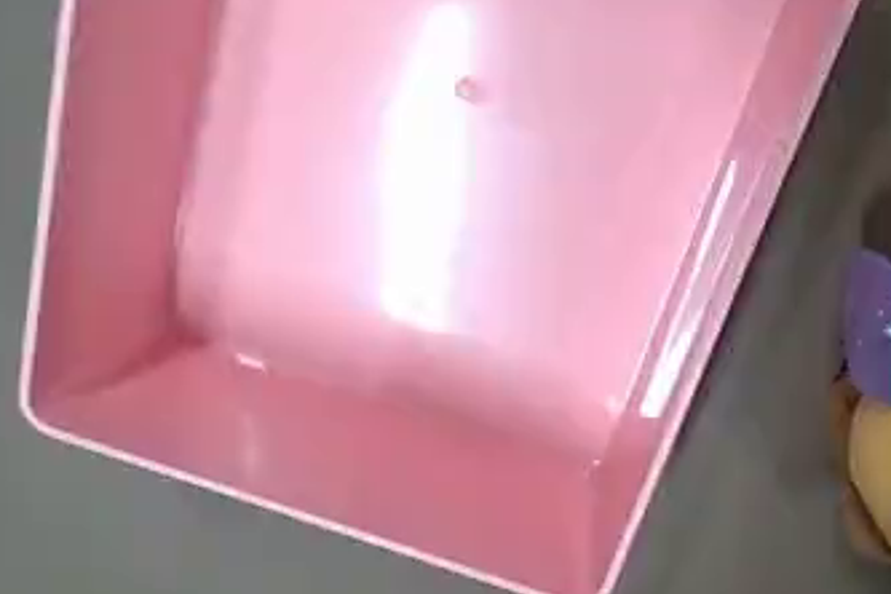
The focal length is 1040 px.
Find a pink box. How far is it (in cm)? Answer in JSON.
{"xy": [445, 49], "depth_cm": 42.1}
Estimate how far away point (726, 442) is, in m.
0.483
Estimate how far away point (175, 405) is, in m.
0.436
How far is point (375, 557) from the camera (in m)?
0.525
